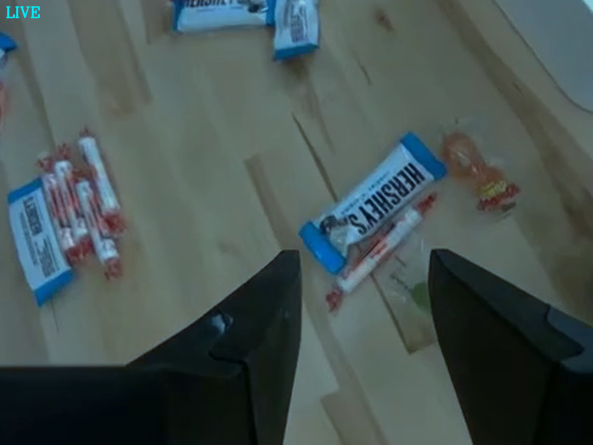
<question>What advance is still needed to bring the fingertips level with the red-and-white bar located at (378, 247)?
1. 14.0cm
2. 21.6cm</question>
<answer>1. 14.0cm</answer>
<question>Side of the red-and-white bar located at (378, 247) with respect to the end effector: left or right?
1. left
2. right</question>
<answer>2. right</answer>
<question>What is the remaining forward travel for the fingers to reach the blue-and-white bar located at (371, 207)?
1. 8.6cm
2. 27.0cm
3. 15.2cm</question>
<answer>3. 15.2cm</answer>
